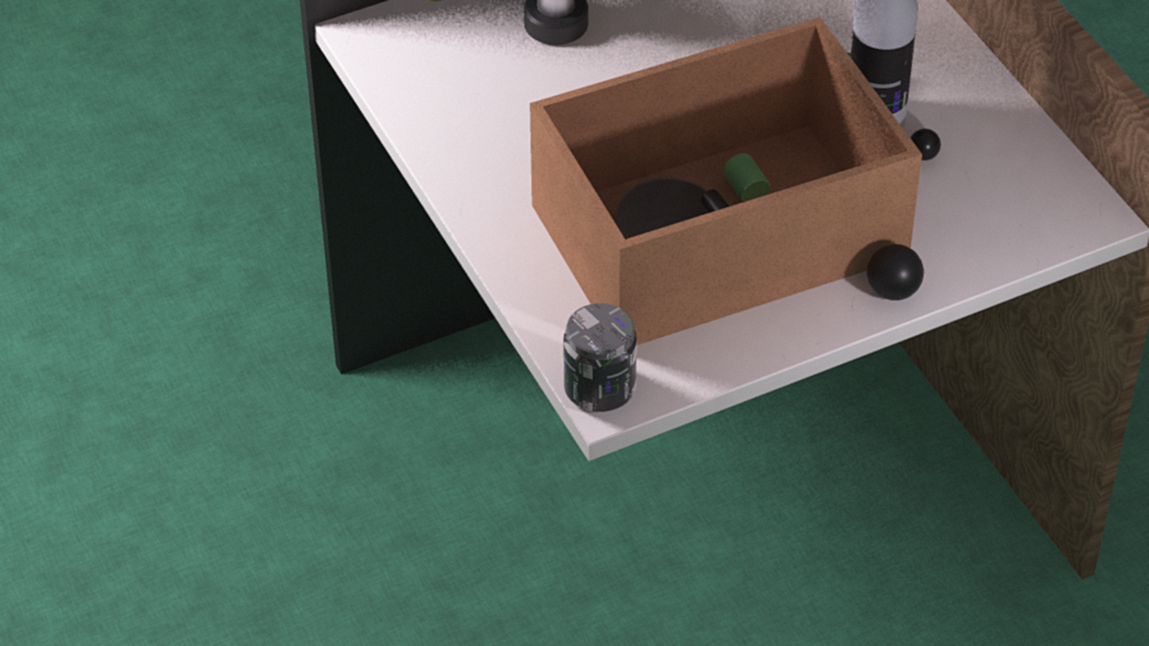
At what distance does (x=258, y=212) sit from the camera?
4386mm

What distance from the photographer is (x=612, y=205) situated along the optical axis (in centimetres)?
343.1

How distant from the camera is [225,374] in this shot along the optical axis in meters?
4.16

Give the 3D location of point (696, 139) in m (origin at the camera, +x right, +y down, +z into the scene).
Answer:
(0.149, -0.224, 3.455)

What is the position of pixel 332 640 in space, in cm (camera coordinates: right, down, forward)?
(-32.8, 43.0, 383.3)

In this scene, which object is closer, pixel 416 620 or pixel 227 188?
pixel 416 620

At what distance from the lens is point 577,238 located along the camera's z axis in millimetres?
3292

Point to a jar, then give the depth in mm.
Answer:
[600, 357], 3140 mm

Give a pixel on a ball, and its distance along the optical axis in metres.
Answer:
(895, 272), 3.277 metres

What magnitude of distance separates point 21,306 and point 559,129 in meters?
1.24

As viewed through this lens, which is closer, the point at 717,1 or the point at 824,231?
the point at 824,231

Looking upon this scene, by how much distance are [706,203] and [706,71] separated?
0.16 meters

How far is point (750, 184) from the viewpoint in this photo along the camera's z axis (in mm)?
3401

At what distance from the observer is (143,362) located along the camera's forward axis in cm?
417.5

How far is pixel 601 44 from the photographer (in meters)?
3.63

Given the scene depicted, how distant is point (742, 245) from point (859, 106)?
251mm

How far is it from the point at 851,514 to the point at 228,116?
4.101 feet

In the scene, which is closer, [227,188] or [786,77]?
[786,77]

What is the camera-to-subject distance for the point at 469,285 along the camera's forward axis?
4.15m
